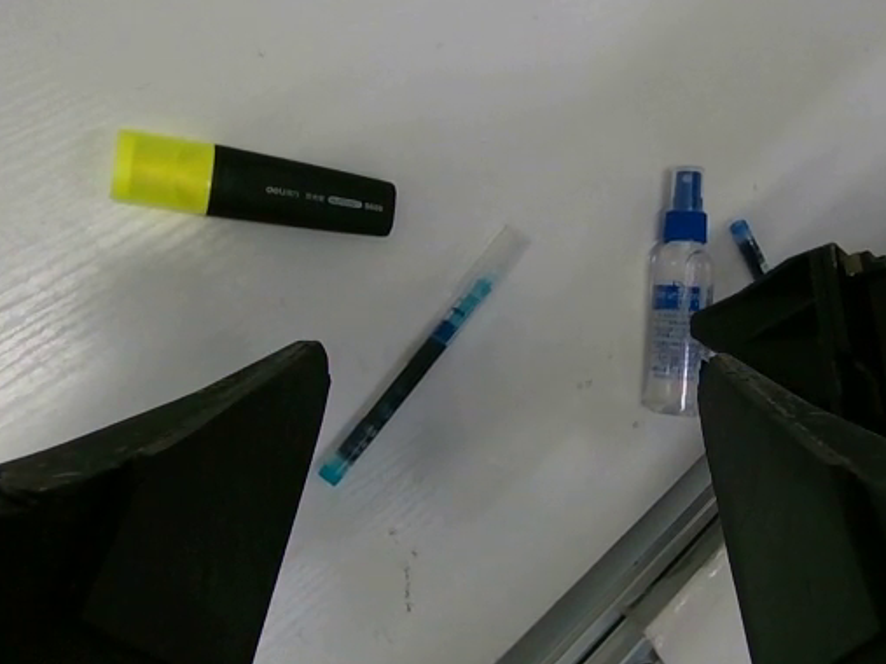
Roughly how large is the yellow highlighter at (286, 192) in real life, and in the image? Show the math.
Real size ≈ 10.3 cm
Edge pixels: (114, 163), (393, 211)
Size in pixels = √((393 − 114)² + (211 − 163)²) = 283 px
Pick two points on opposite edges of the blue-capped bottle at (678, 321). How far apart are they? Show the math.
Real size ≈ 13.0 cm
Edge pixels: (673, 412), (688, 168)
Size in pixels = √((688 − 673)² + (412 − 168)²) = 244 px
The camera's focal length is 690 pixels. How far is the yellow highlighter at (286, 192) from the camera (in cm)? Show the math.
Depth = focal length × real size ÷ size in pixels = 690 × 10.3 ÷ 283 = 25.1 cm
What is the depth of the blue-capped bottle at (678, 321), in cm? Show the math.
Depth = focal length × real size ÷ size in pixels = 690 × 13.0 ÷ 244 = 36.8 cm
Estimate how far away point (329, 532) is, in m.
0.291
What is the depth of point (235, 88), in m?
0.272
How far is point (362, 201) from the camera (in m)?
0.285
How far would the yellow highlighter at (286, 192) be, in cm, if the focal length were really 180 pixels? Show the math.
Depth = focal length × real size ÷ size in pixels = 180 × 10.3 ÷ 283 = 6.6 cm
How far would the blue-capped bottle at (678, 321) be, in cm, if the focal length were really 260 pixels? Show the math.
Depth = focal length × real size ÷ size in pixels = 260 × 13.0 ÷ 244 = 13.9 cm
